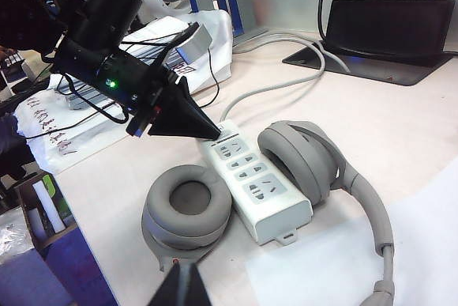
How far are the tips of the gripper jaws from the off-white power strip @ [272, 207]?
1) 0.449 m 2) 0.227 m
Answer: 2
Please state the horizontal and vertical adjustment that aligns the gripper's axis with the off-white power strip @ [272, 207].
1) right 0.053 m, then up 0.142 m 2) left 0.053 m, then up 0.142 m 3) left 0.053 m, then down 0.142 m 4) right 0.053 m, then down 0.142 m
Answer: 4
